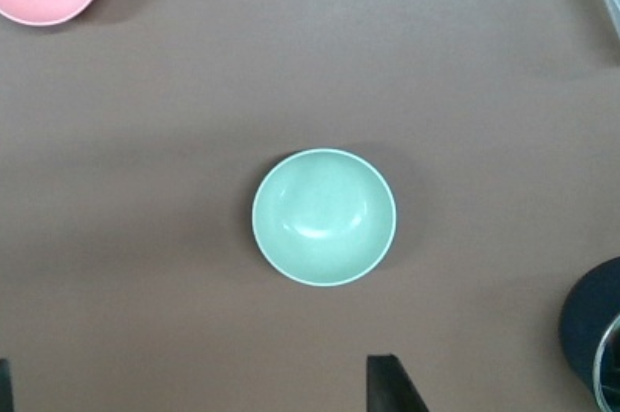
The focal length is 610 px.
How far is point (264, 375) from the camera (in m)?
0.66
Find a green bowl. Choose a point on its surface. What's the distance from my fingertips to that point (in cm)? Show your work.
Where the fingertips would meet: pixel (191, 364), depth ≈ 16.4 cm
Green bowl: pixel (326, 209), depth ≈ 61.7 cm
Forward = object depth − fingertip depth = 61.7 − 16.4 = 45.3 cm
Right of the fingertips ≈ 10.8 cm
Down from the fingertips ≈ 0.5 cm
Distance = √(forward² + right² + down²) = √(45.3² + 10.8² + 0.5²) = 46.6 cm
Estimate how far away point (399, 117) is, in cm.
59.5
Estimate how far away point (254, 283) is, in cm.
64.4
